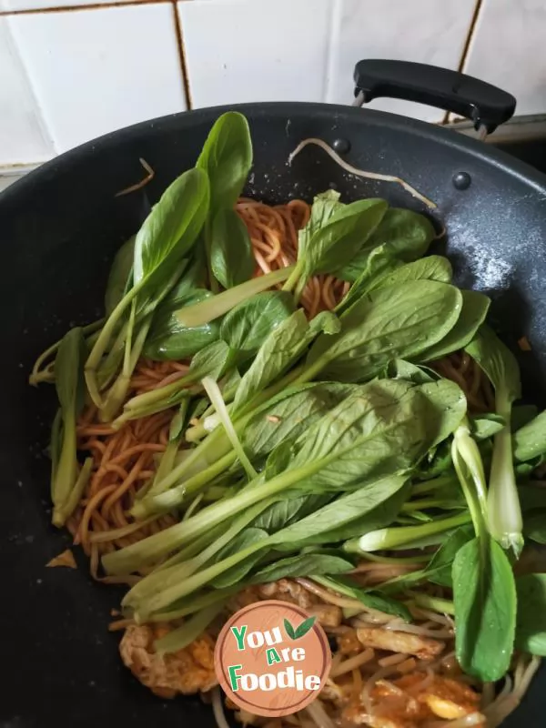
**Question:** So is the black plastic handle at (434, 90) further from the camera than 40 inches, would you say? Answer yes or no.
**Answer:** no

**Question:** The green leafy vegetable at (148, 280): less than 13 inches from camera? Answer yes or no.
**Answer:** no

**Question:** What's the camera's distance to the green leaf at (502, 441)? Use inches. Roughly is fine.
**Answer:** 22

**Question:** Calculate the distance from the black plastic handle at (434, 90) to the green leaf at (502, 441). Use inches. Roughly is fine.
**Answer:** 8

**Question:** How far apart, point to point, are the spot at (152, 254) and the spot at (26, 517)? Use inches. Roughly is fine.
**Answer:** 6

**Question:** What is the distance between the camera and the spot at (26, 517)? Use inches. Roughly is fine.
**Answer:** 23

**Question:** Let me know the depth of the spot at (152, 254). Use inches. Roughly is fine.
**Answer:** 23

